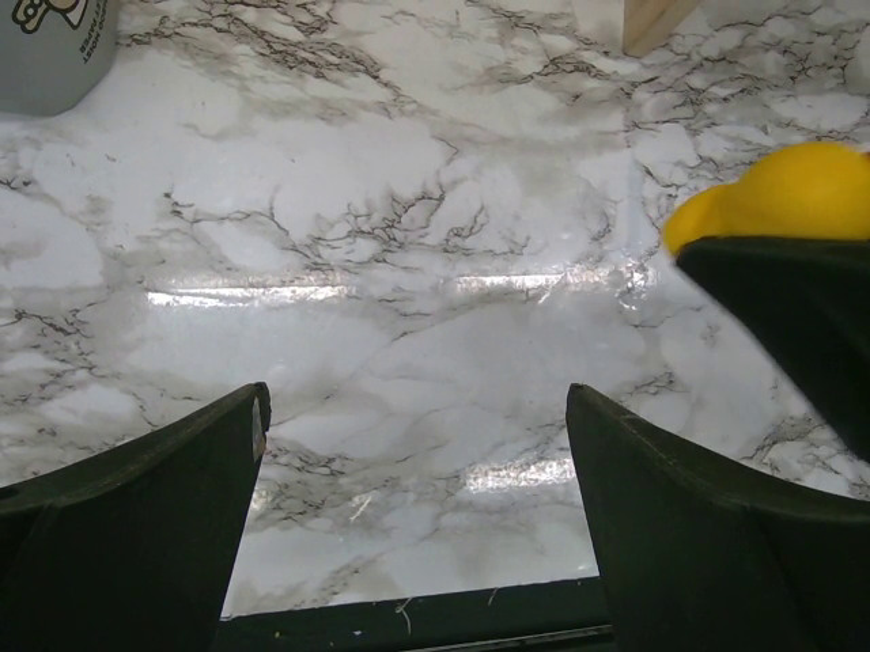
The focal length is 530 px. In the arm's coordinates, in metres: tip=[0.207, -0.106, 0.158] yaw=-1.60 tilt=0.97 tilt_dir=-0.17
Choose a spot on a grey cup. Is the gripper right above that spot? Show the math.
Grey cup: pixel (56, 41)
Where the gripper would land: (374, 388)
Error right in the picture ≈ -0.145 m
Error up in the picture ≈ 0.154 m
Picture right, in the arm's axes = (cos(yaw), sin(yaw)) = (cos(-1.60), sin(-1.60)) = (-0.029, -1.000)
Picture up, in the arm's axes = (-sin(yaw), cos(yaw)) = (1.000, -0.029)
Move = error right * picture right + error up * picture up = -0.145 * (-0.029, -1.000) + 0.154 * (1.000, -0.029) = (0.158, 0.141) m
Target = tip + move = (0.207, -0.106) + (0.158, 0.141) = (0.365, 0.035) m
Length of the move = sqrt(0.158^2 + 0.141^2) = 0.212 m
Lined up (within 0.02 m)? 0.212 >= 0.02, so no
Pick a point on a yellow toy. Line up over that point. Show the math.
Yellow toy: pixel (805, 190)
Where the gripper would land: (374, 388)
Error right in the picture ≈ 0.101 m
Error up in the picture ≈ 0.056 m
Picture right, in the arm's axes = (cos(yaw), sin(yaw)) = (cos(-1.60), sin(-1.60)) = (-0.029, -1.000)
Picture up, in the arm's axes = (-sin(yaw), cos(yaw)) = (1.000, -0.029)
Move = error right * picture right + error up * picture up = 0.101 * (-0.029, -1.000) + 0.056 * (1.000, -0.029) = (0.053, -0.103) m
Target = tip + move = (0.207, -0.106) + (0.053, -0.103) = (0.260, -0.209) m
Length of the move = sqrt(0.053^2 + (-0.103)^2) = 0.116 m
Lined up before the move (within 0.02 m)? 0.116 >= 0.02, so no
